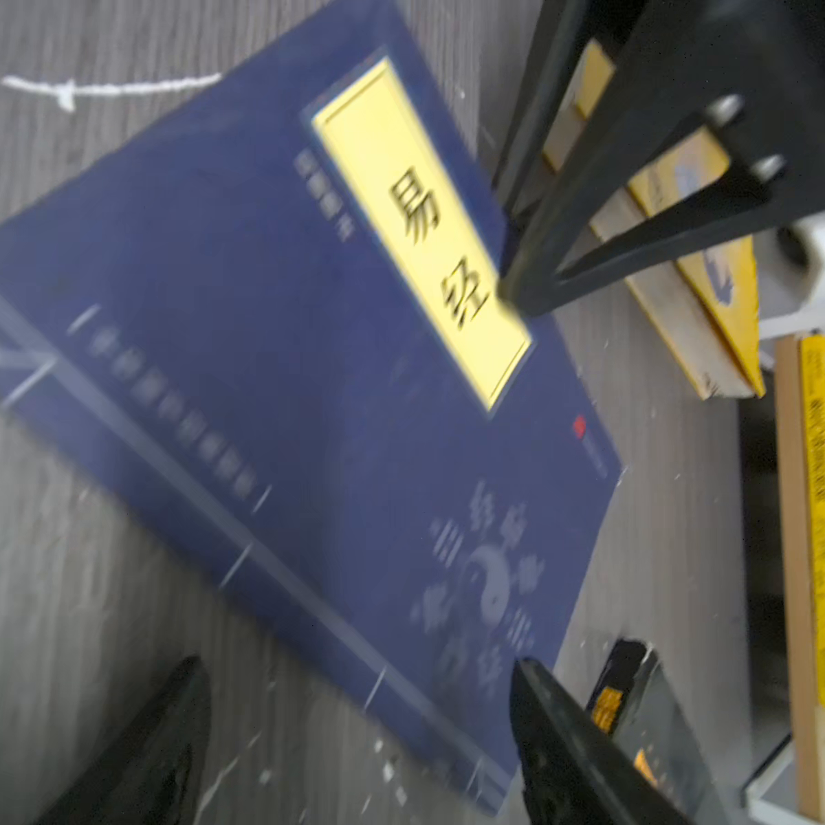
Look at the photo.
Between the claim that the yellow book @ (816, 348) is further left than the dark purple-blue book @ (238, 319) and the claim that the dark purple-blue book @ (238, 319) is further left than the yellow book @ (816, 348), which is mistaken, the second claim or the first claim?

The first claim.

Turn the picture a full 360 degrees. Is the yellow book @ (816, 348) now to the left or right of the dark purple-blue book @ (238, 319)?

Right.

